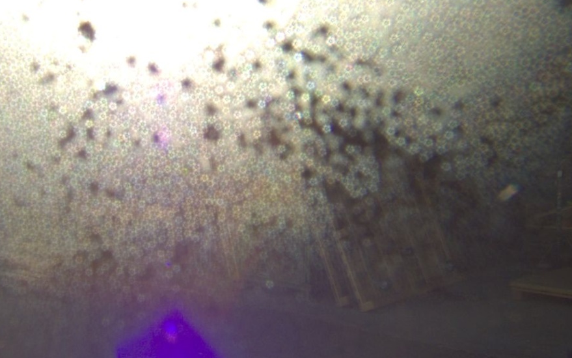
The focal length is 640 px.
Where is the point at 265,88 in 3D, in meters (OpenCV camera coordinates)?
(-0.32, -1.29, 9.63)

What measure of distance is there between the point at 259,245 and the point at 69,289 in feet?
7.33

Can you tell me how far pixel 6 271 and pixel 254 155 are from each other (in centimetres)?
337

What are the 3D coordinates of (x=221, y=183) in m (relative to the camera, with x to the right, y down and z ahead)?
(-0.78, 0.06, 7.69)

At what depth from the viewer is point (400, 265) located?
6910 millimetres

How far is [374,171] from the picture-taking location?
23.6ft

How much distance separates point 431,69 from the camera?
21084 mm

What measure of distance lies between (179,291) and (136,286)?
61 cm

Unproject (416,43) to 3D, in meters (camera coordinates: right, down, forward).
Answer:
(3.37, -3.49, 18.19)

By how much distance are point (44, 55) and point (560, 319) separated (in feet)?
60.8

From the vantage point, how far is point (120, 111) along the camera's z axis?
13.4 metres

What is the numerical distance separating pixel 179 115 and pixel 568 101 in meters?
12.5

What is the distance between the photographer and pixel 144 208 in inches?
333

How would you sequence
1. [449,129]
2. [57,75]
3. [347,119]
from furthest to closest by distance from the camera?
[57,75]
[449,129]
[347,119]

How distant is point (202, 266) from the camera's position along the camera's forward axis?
7.97 metres

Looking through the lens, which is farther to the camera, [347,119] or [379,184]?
[347,119]

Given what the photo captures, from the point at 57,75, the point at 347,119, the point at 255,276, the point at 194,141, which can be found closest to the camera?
the point at 255,276

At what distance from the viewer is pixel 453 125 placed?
12345 millimetres

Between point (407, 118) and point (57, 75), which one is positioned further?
point (57, 75)

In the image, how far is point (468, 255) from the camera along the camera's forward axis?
8.73m

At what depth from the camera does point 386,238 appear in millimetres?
6922

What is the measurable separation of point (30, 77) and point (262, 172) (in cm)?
1936

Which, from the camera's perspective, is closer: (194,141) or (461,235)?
(461,235)
